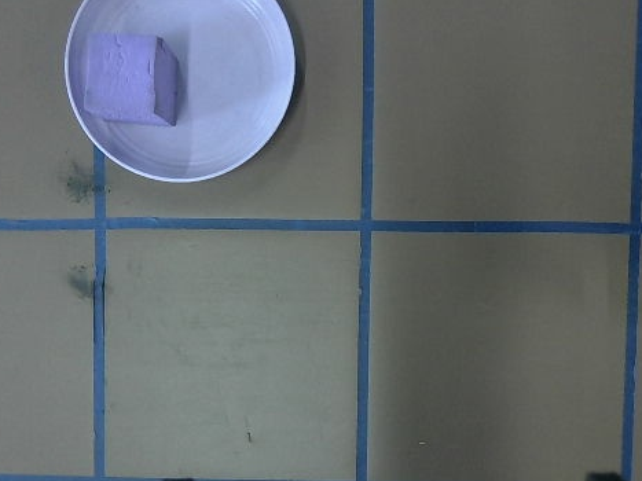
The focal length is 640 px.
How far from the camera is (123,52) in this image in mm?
517

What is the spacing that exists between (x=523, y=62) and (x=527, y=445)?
13.58 inches

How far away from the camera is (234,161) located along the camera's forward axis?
1.831ft

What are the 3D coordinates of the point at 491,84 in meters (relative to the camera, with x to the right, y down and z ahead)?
(0.152, -0.139, 0.566)

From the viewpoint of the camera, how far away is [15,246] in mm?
587

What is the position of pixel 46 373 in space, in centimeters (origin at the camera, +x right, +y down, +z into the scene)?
(-25.2, 12.2, 58.6)

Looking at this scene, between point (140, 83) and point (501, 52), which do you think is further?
point (501, 52)

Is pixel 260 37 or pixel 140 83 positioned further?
pixel 260 37

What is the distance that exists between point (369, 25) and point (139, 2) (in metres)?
0.20

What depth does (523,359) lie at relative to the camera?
0.57 m

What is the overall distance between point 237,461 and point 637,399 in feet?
1.21

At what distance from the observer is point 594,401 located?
0.56 metres

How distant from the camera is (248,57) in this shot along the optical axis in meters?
0.57

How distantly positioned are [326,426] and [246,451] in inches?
3.01

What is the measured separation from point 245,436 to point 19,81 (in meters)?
0.38

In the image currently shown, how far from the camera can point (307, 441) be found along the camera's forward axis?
57.6cm

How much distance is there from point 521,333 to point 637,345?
0.342 feet

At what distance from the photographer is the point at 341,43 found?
572 millimetres

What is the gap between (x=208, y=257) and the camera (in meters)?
0.58

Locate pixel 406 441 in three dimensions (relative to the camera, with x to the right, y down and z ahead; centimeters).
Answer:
(7.7, 18.3, 57.2)
